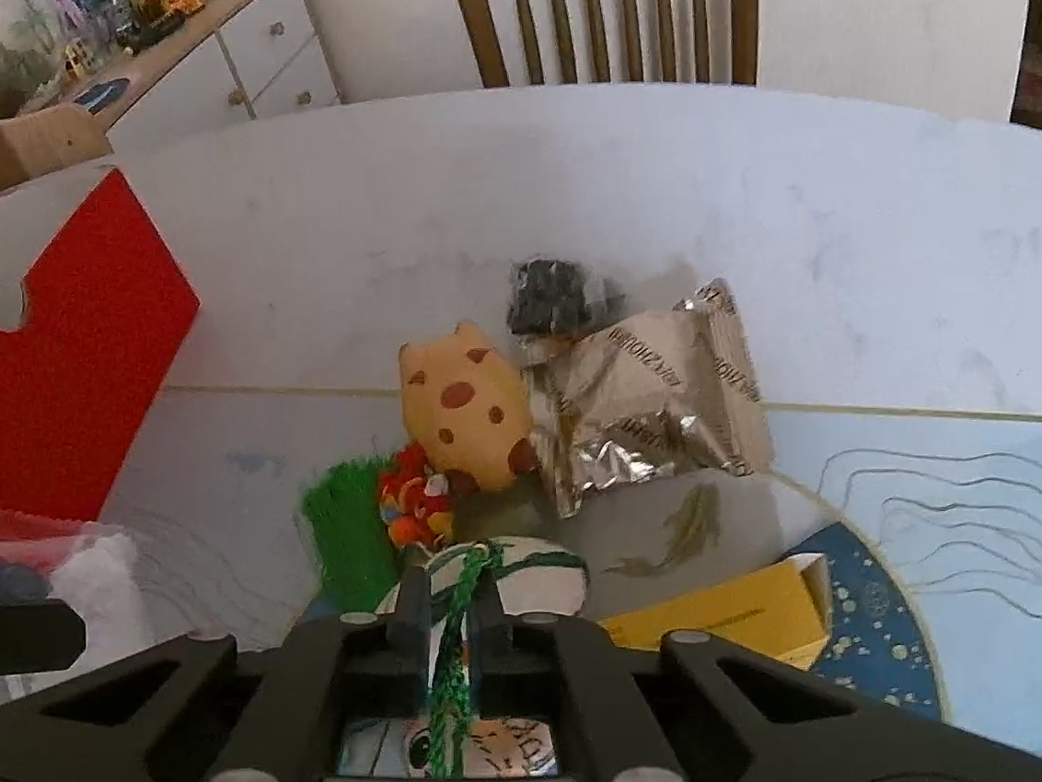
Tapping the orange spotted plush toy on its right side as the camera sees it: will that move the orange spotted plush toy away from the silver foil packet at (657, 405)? yes
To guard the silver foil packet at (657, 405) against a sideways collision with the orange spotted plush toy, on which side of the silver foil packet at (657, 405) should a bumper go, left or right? left
